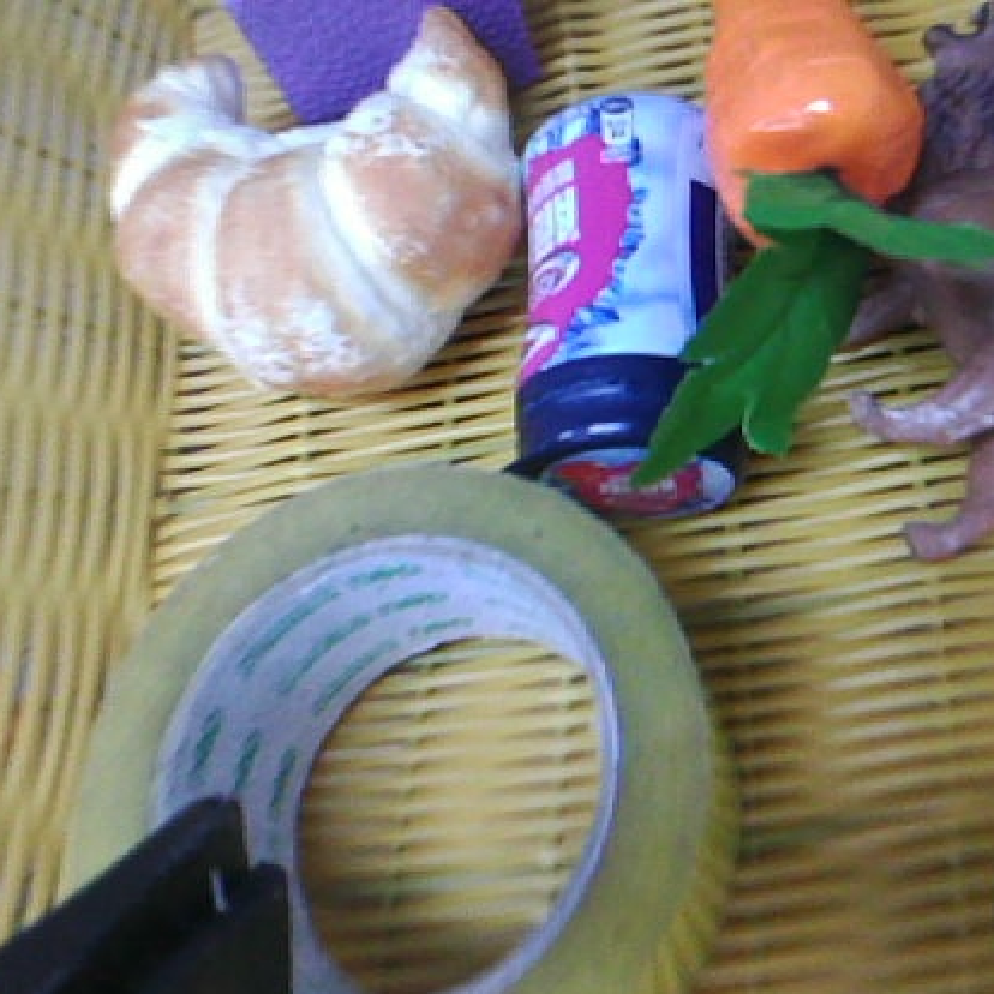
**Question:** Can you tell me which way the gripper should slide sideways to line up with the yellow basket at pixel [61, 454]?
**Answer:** left

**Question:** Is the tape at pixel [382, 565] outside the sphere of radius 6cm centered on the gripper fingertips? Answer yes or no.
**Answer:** yes

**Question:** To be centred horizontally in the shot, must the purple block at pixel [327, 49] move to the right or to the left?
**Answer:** right

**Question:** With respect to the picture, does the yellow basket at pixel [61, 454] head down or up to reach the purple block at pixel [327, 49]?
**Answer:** up

